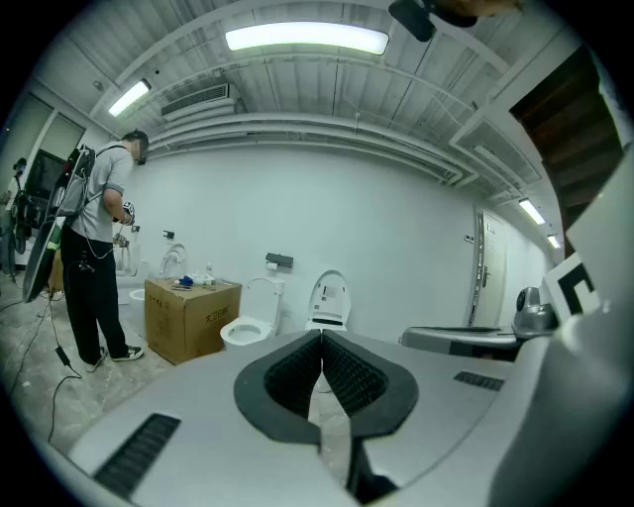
The camera sees the spot at x=272, y=281 at a depth of one hundred thirty-three centimetres.
The camera sees the spot at x=411, y=146 at a depth of one hundred thirty-one centimetres.
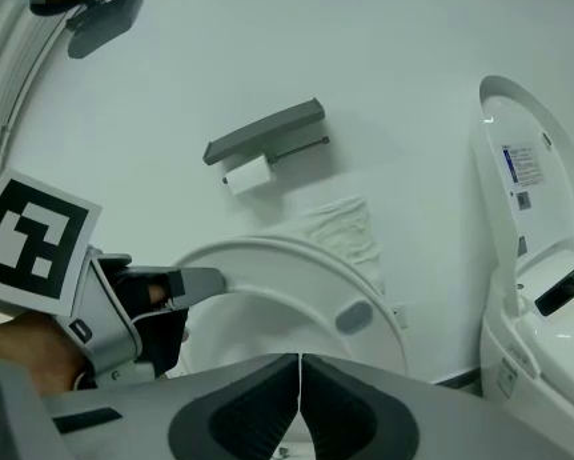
The camera sees the spot at x=145, y=247 at a depth of sixty-two centimetres.
The camera sees the spot at x=384, y=216 at a depth of forty-seven centimetres.
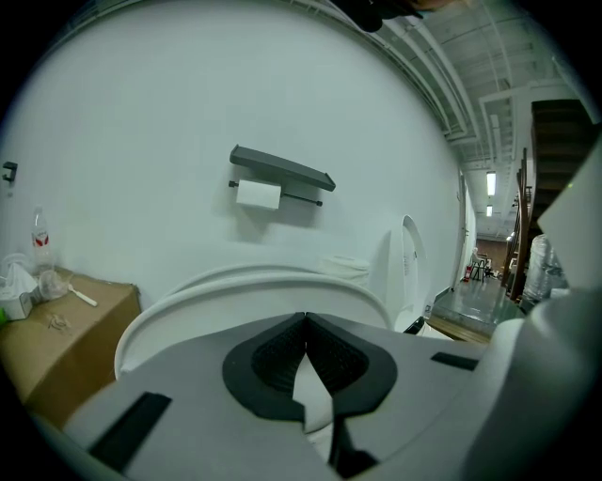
The camera sees the spot at x=309, y=183 at a depth of thirty-six centimetres.
The camera sees the spot at x=362, y=215 at a depth of fifty-five centimetres.
